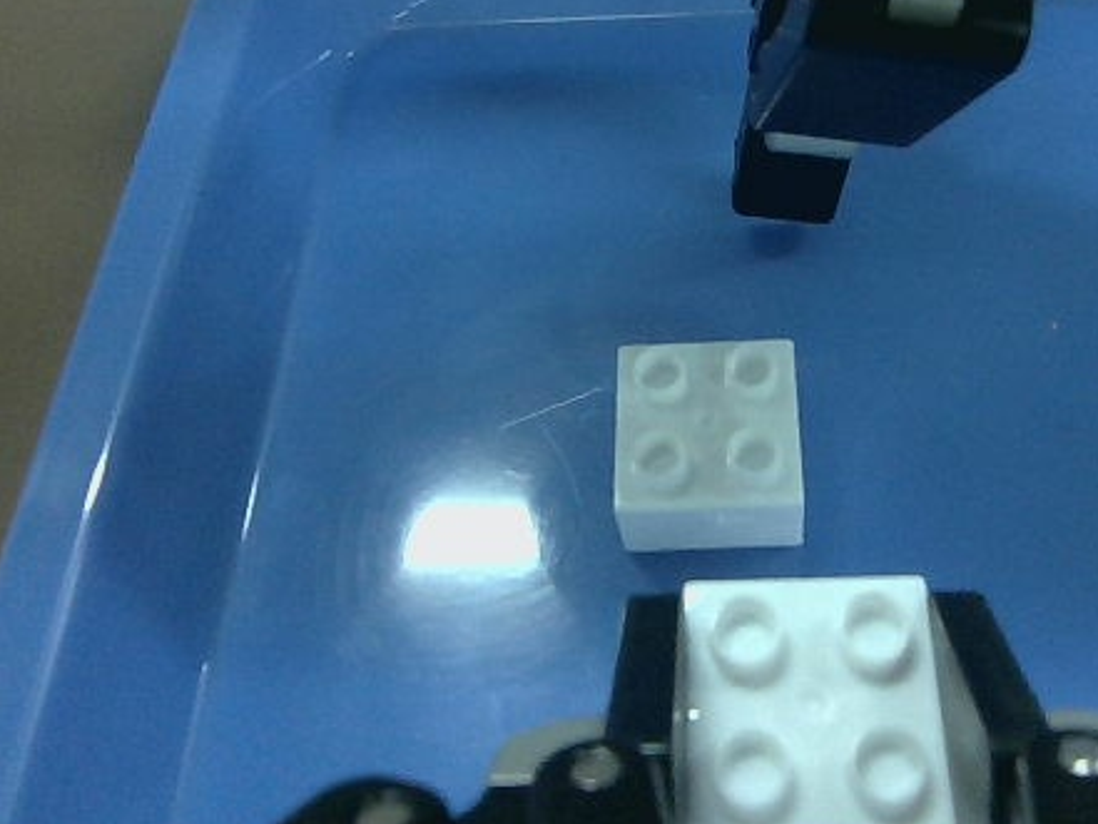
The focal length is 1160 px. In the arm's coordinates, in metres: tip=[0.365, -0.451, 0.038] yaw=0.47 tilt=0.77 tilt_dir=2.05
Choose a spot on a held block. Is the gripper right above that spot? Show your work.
Held block: at (807, 670)
Spot straight below the gripper: (804, 665)
Gap right in the image ≈ 0.000 m
Gap up in the image ≈ -0.008 m
Image right, in the arm's axes = (cos(yaw), sin(yaw)) = (cos(0.47), sin(0.47)) = (0.892, 0.453)
Image up, in the arm's axes = (-sin(yaw), cos(yaw)) = (-0.453, 0.892)
Move = gap right × image right + gap up × image up = 0.000 × (0.892, 0.453) + (-0.008) × (-0.453, 0.892) = (0.004, -0.007) m
Goal = tip + move = (0.365, -0.451) + (0.004, -0.007) = (0.369, -0.458) m
Length of the move = √(0.004² + (-0.007)²) = 0.008 m
Lined up (within 0.02 m)? 0.008 < 0.02, so yes
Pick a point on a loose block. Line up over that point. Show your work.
Loose block: at (708, 441)
Spot straight below the gripper: (804, 665)
Gap right in the image ≈ -0.013 m
Gap up in the image ≈ 0.043 m
Image right, in the arm's axes = (cos(yaw), sin(yaw)) = (cos(0.47), sin(0.47)) = (0.892, 0.453)
Image up, in the arm's axes = (-sin(yaw), cos(yaw)) = (-0.453, 0.892)
Move = gap right × image right + gap up × image up = -0.013 × (0.892, 0.453) + 0.043 × (-0.453, 0.892) = (-0.031, 0.032) m
Goal = tip + move = (0.365, -0.451) + (-0.031, 0.032) = (0.334, -0.419) m
Length of the move = √((-0.031)² + 0.032²) = 0.045 m
Already lined up (within 0.02 m)? 0.045 ≥ 0.02, so no
